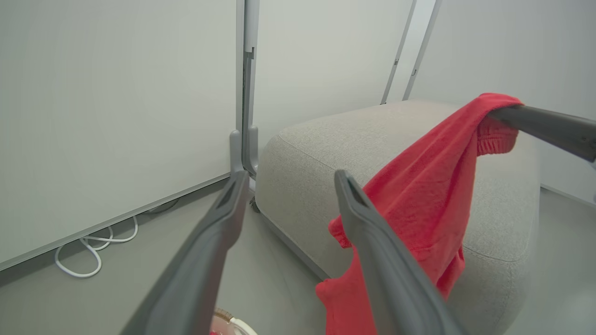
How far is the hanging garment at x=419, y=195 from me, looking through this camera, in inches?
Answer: 7.7
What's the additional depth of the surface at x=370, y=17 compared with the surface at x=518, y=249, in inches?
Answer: 28.2
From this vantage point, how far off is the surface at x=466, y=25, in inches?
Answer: 43.2
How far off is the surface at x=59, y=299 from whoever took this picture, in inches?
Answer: 18.3
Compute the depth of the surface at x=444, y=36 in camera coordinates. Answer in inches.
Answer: 46.6
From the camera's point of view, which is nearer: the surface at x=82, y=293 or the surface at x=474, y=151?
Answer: surface at x=474, y=151
